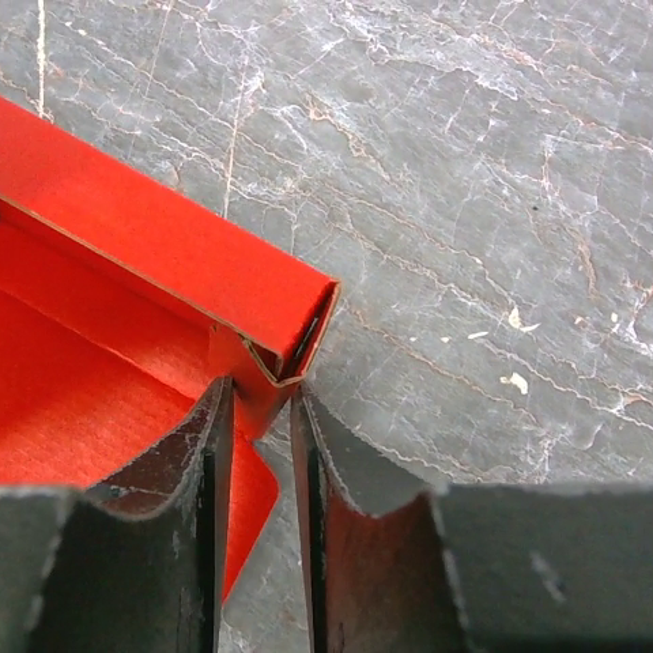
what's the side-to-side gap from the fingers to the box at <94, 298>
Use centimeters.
Left by 5.9 cm
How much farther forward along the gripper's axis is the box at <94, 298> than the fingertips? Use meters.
0.048 m
